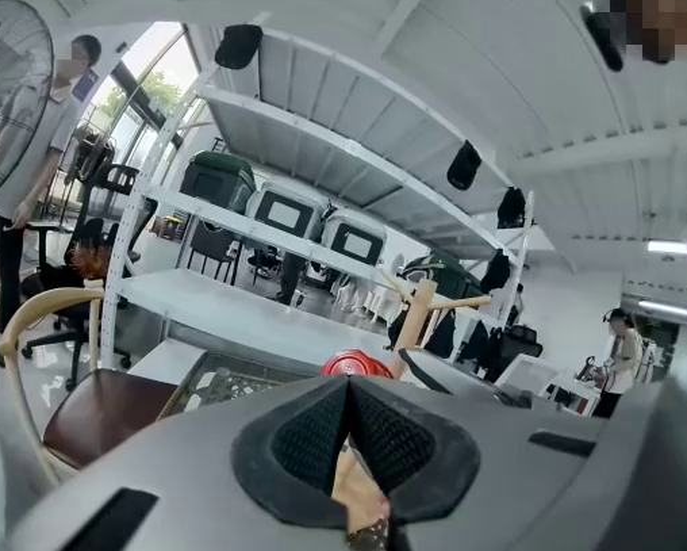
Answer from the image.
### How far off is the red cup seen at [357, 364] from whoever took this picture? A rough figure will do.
16 centimetres

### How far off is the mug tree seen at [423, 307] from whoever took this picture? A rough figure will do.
22 centimetres

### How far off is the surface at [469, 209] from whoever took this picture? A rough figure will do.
150 centimetres

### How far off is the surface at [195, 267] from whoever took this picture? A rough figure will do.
222 centimetres

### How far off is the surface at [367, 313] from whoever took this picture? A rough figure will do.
410 centimetres

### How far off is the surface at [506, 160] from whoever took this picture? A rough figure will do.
161 centimetres

